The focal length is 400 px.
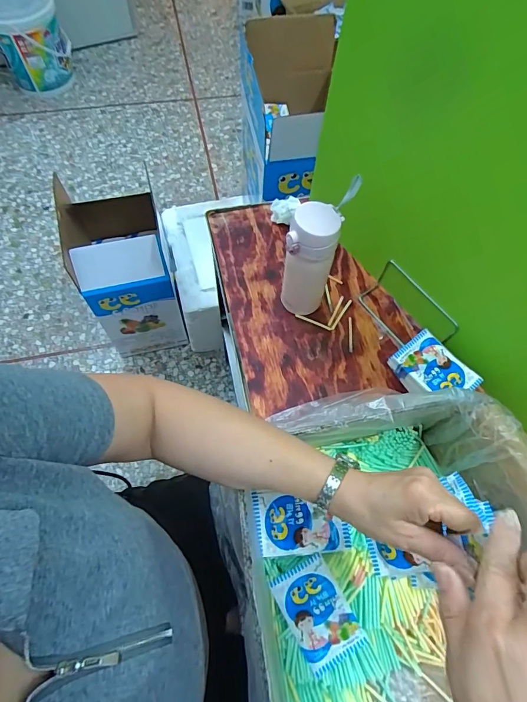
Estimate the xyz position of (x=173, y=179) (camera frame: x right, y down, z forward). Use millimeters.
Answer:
(-389, -738, 1710)

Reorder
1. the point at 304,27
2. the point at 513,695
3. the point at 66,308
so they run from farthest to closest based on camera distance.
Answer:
the point at 66,308 > the point at 304,27 > the point at 513,695

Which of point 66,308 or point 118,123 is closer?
point 66,308

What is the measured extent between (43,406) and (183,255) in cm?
96.9

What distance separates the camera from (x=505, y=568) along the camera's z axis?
245 mm

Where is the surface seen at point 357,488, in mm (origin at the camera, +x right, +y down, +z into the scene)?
(79, 116, 335)

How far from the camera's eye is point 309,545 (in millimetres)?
449

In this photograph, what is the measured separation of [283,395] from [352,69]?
44.7cm

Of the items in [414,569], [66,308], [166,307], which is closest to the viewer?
[414,569]

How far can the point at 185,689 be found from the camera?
0.38m

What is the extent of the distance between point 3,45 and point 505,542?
2474mm

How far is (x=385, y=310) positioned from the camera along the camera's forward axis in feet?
2.25

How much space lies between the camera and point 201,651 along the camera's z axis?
41.1cm

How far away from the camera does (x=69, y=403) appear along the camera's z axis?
1.017 ft

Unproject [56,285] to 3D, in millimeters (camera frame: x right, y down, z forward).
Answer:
(-735, -234, 1416)

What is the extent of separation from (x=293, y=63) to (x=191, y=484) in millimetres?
988

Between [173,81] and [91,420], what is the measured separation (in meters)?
2.21

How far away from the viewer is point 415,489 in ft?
1.01

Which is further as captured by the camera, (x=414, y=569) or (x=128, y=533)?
(x=414, y=569)

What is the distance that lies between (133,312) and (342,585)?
34.25 inches

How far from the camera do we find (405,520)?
0.32 m

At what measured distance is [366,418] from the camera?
1.446 feet

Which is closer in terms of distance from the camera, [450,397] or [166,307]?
[450,397]
